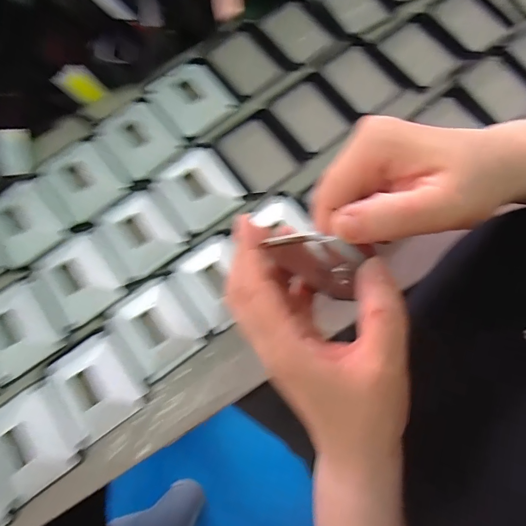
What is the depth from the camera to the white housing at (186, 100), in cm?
38.0
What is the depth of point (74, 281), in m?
0.325
